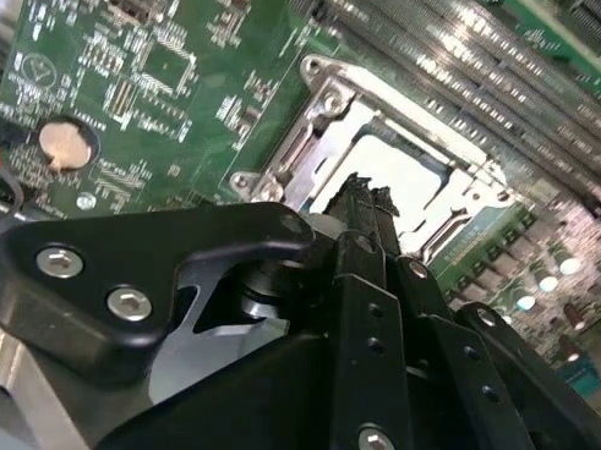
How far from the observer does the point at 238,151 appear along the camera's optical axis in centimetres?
19.8

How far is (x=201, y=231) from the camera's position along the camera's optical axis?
0.309 ft

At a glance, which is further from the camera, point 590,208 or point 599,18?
point 590,208

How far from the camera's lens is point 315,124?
0.18 metres

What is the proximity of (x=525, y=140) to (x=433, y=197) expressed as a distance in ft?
0.14

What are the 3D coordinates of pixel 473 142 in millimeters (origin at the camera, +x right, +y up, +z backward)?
(67, 32, -186)

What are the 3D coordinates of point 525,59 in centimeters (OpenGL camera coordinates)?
(7.9, 5.8, -16.7)

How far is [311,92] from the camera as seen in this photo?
0.594 feet

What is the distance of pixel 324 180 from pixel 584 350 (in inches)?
6.19

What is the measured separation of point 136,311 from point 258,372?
0.02m

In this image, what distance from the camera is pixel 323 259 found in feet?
0.38

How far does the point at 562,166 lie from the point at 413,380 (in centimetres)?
14.2

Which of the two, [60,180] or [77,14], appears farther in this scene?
[60,180]

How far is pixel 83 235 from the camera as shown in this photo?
0.08 metres

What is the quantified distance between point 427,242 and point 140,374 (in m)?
0.16

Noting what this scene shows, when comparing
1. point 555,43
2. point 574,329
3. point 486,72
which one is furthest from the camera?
point 574,329

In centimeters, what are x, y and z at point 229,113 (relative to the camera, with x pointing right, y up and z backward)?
(-2.7, 4.3, -18.9)

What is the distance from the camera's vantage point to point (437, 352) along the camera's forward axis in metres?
0.09

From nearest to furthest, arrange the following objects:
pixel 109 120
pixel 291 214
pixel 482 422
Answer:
1. pixel 482 422
2. pixel 291 214
3. pixel 109 120

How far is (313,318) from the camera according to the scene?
0.338 feet

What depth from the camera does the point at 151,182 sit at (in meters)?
0.21

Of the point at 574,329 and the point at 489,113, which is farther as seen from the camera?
the point at 574,329

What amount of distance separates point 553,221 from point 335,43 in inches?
4.72
